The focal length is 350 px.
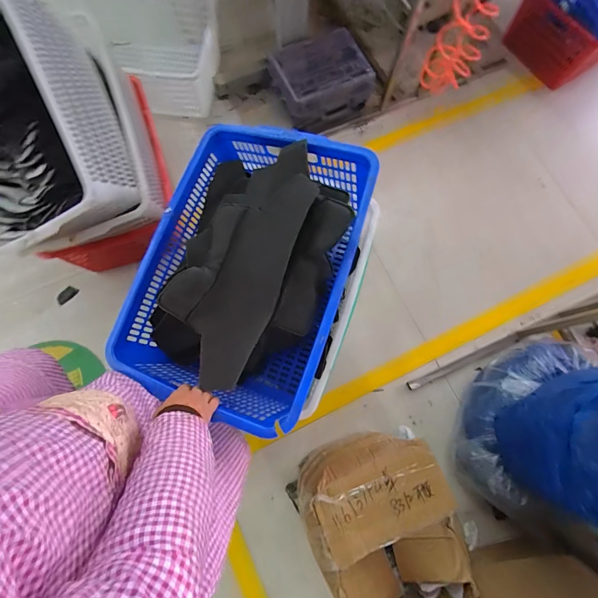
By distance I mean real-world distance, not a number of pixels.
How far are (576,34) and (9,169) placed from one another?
79.30 inches

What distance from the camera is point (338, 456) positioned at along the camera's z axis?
876 millimetres

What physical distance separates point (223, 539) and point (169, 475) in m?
0.19

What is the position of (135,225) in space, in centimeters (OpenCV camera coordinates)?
(-45.6, -20.5, 97.6)

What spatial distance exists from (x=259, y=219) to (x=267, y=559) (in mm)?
974

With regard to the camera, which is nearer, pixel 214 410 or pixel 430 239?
pixel 214 410

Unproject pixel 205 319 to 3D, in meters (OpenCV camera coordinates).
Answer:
(-0.169, 0.037, 0.630)

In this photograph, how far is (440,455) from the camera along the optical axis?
1133mm

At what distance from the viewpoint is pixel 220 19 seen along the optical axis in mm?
1346

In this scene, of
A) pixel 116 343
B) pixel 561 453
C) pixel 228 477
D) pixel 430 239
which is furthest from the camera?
pixel 430 239

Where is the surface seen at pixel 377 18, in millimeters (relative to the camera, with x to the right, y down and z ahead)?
(353, -1269, 1579)

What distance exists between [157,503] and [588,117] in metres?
2.04

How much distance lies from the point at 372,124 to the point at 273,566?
158.7cm

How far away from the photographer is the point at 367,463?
0.82 m

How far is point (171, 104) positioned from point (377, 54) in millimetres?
950

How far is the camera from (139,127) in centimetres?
106.5

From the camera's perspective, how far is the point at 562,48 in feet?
4.73

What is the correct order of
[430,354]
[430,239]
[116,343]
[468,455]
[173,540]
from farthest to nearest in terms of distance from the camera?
1. [430,239]
2. [430,354]
3. [468,455]
4. [116,343]
5. [173,540]

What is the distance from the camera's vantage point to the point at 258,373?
852mm

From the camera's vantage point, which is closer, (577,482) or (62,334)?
(577,482)

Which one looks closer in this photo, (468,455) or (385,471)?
(385,471)

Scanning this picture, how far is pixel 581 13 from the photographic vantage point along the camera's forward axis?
1.33 meters

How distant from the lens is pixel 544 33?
146.0 cm
